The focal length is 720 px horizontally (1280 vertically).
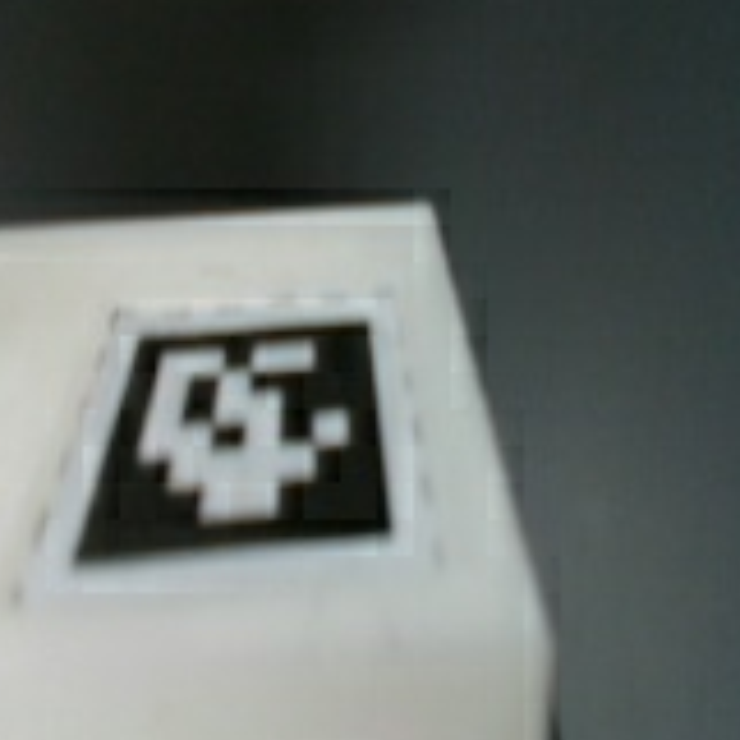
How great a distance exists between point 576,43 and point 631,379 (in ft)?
0.129

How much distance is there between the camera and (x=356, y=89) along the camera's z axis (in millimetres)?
129

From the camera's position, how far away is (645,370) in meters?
0.143

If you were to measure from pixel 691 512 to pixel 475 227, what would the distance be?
0.057 m

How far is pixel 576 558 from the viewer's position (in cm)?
15.2

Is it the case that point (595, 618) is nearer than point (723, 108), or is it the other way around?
point (723, 108)

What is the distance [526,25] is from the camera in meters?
0.127

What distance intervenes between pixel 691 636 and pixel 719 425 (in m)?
0.028

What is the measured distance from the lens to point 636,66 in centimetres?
12.9

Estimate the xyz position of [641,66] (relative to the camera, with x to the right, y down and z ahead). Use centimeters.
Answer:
(4.8, -3.0, 12.9)

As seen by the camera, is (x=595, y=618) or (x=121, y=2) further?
(x=595, y=618)

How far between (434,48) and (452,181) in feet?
0.047

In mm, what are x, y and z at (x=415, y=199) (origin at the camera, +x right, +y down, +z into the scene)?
(8, -18, 134)

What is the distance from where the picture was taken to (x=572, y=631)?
15.6 centimetres

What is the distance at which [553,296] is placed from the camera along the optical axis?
5.47 inches

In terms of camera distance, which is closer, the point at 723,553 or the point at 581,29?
the point at 581,29

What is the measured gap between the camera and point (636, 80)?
130mm

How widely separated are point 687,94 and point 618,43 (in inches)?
0.54

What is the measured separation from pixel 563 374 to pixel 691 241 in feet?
0.088

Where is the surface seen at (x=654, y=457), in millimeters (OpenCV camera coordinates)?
(57, 10, 147)

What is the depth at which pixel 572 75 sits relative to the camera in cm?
12.9
